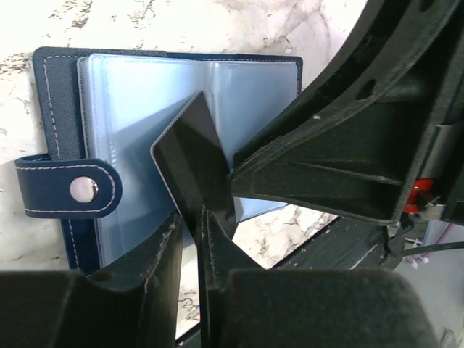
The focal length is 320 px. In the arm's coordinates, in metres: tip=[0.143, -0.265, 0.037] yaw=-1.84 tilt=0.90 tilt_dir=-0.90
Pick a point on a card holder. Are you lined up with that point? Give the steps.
Card holder: at (56, 61)
Spot straight below the gripper: (164, 205)
Offset right in the picture ≈ -0.051 m
Offset up in the picture ≈ 0.068 m
Picture right, in the arm's axes = (cos(yaw), sin(yaw)) = (cos(-1.84), sin(-1.84)) = (-0.266, -0.964)
Picture up, in the arm's axes = (-sin(yaw), cos(yaw)) = (0.964, -0.266)
Move = offset right × picture right + offset up × picture up = -0.051 × (-0.266, -0.964) + 0.068 × (0.964, -0.266) = (0.079, 0.031) m
Goal = tip + move = (0.143, -0.265) + (0.079, 0.031) = (0.222, -0.234) m
Length of the move = √(0.079² + 0.031²) = 0.085 m
Lined up (within 0.02 m)? 0.085 ≥ 0.02, so no
